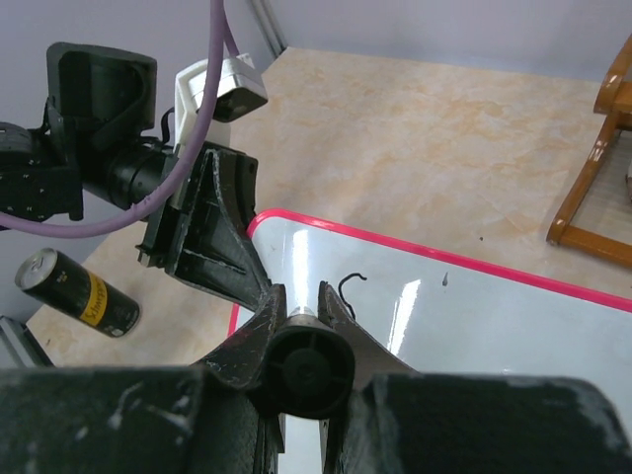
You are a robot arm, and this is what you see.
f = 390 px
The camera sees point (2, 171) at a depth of 244 mm.
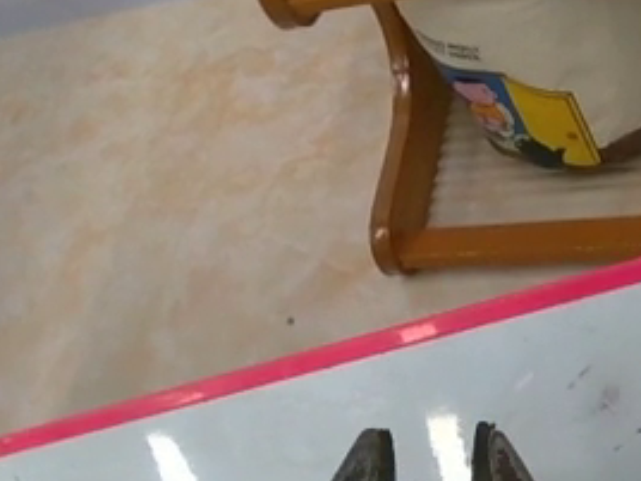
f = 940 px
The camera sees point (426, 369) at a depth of 229 mm.
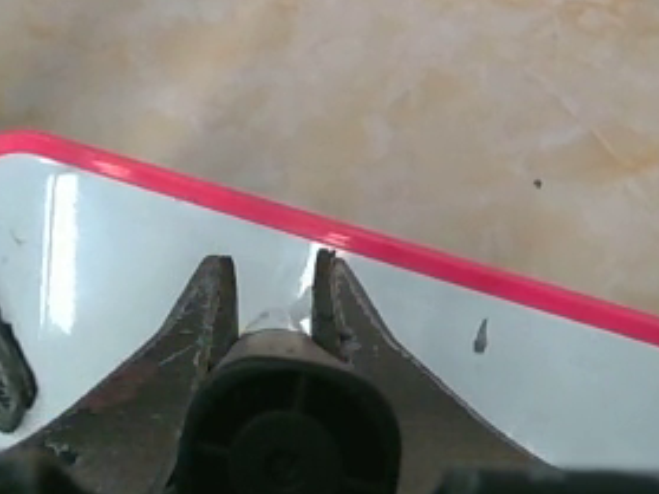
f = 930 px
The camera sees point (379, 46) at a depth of 487 mm.
